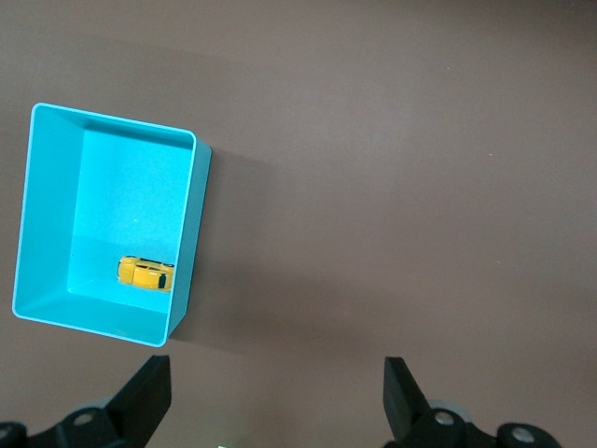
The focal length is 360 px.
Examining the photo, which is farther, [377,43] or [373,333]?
[373,333]

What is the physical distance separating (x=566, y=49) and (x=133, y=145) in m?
0.708

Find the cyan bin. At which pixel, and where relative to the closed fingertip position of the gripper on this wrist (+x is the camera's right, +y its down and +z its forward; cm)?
[47, 214], offset (-38.9, -8.4, 39.9)

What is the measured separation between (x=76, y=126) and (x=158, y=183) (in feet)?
0.513

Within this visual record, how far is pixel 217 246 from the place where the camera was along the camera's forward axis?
620 mm

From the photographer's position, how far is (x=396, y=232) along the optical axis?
0.599 metres

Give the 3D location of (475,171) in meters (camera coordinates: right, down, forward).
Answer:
(0.281, -0.092, 0.581)

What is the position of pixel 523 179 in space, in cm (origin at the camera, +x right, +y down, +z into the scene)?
(35.8, -7.8, 57.8)

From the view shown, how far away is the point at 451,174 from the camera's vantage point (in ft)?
1.916

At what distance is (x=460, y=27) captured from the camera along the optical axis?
1.836 ft

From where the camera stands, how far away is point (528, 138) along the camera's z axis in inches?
22.47

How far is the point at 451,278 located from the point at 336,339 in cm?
21.9

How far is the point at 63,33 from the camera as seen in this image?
0.598 meters

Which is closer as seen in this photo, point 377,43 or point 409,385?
point 409,385

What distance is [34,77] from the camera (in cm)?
60.8

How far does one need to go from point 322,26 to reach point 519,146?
367 mm

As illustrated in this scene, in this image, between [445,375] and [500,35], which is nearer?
[500,35]

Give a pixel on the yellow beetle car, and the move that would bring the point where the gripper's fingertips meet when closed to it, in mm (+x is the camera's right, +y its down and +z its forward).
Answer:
(145, 274), offset (-241, 14, 419)

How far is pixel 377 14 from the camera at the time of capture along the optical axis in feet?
1.854
